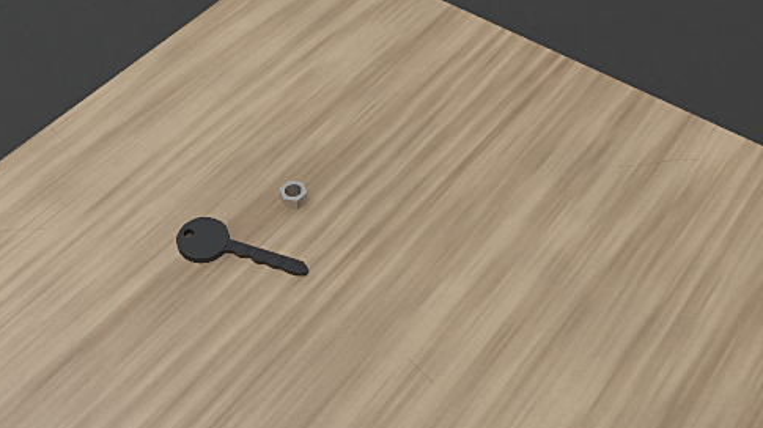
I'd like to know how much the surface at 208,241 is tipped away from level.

approx. 0 deg

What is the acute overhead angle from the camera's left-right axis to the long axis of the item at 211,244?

approx. 11 deg

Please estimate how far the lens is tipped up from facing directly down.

approx. 39 deg

